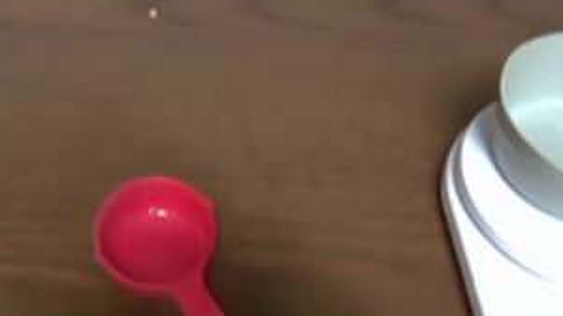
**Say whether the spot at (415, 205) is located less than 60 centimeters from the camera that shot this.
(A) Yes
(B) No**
A

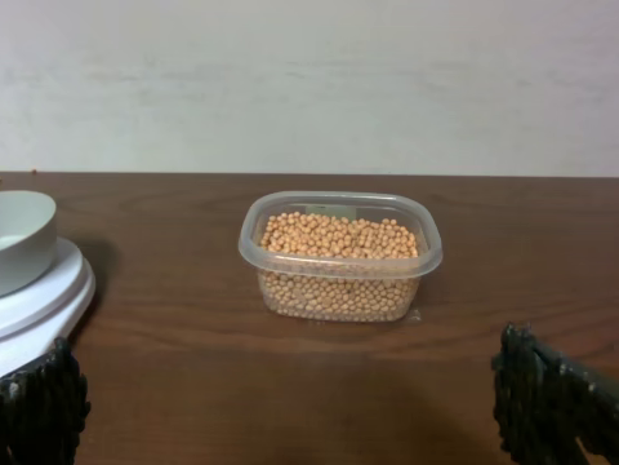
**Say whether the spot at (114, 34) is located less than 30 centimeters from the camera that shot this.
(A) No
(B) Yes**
A

